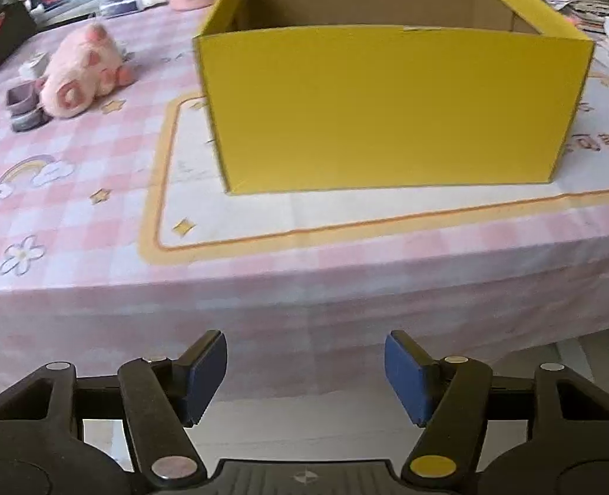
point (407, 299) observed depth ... 29.0 centimetres
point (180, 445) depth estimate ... 6.4 centimetres
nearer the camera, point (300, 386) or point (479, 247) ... Point (479, 247)
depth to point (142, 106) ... 40.7 centimetres
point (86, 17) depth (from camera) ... 70.9 centimetres
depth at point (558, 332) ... 36.3 centimetres
